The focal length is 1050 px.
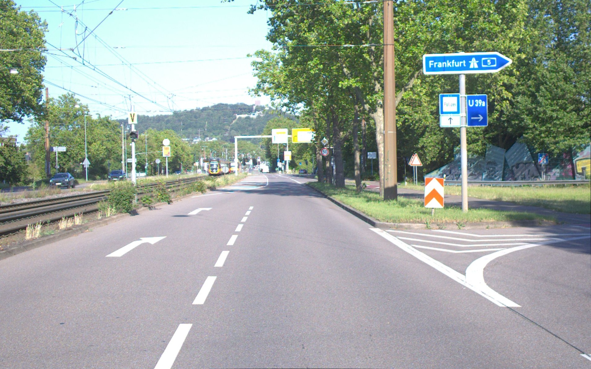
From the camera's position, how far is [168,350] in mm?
8893

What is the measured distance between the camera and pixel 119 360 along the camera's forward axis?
27.8 feet

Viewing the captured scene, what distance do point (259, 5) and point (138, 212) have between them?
1858 centimetres

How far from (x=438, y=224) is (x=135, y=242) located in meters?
8.10

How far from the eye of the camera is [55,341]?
936 centimetres

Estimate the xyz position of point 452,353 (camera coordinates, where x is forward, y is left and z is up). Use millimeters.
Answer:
(8861, -1331, -1446)

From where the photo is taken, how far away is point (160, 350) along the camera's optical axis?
8.95 metres

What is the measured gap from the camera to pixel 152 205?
3658 centimetres

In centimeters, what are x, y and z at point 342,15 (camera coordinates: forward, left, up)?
(4192, -193, 654)

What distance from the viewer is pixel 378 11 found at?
4181cm

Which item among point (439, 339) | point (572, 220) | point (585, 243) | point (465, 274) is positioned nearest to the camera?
point (439, 339)

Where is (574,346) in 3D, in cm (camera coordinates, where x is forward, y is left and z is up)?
(940, -250, -147)

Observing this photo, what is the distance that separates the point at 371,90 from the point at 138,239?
26760mm

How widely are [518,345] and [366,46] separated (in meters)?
39.7

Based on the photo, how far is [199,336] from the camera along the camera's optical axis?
31.8ft

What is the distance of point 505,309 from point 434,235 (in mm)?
12894

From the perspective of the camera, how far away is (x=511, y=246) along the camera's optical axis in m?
21.4

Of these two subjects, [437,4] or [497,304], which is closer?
[497,304]

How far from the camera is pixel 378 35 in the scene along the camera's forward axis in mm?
45222

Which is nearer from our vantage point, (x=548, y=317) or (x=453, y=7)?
(x=548, y=317)

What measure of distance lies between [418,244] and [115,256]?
666 centimetres

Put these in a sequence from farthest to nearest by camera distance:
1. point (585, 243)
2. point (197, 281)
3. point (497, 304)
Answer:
1. point (585, 243)
2. point (197, 281)
3. point (497, 304)
